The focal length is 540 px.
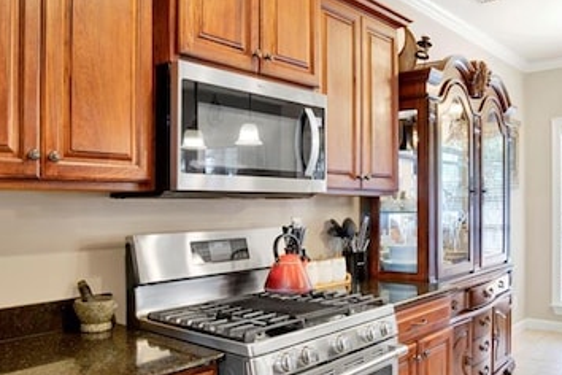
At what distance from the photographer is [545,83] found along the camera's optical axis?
5.61 m

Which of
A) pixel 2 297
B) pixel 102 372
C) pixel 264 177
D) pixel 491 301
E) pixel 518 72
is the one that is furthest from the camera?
pixel 518 72

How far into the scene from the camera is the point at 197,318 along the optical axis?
1865mm

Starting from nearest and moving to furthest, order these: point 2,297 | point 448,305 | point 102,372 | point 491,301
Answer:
1. point 102,372
2. point 2,297
3. point 448,305
4. point 491,301

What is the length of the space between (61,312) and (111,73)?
848 mm

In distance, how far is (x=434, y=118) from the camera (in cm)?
316

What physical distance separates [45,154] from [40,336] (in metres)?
0.65

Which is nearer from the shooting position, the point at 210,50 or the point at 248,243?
the point at 210,50

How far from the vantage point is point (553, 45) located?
16.7ft

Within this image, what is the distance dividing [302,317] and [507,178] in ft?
9.56

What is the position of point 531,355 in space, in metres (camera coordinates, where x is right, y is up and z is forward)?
(2.23, -1.50, 4.64)

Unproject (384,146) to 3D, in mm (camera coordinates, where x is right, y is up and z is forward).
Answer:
(582, 223, 2972)

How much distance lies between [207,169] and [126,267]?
530 millimetres

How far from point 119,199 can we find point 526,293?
4.96 metres

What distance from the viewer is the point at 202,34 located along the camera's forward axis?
1.93 m

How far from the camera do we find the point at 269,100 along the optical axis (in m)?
2.15

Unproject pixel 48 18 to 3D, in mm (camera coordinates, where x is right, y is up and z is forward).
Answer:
(-683, 496, 1625)

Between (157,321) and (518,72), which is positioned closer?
(157,321)

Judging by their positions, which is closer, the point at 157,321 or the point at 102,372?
the point at 102,372

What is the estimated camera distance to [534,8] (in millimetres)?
4141

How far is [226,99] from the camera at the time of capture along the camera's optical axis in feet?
6.53

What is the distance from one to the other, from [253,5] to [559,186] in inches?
180

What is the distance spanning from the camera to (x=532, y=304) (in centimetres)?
561
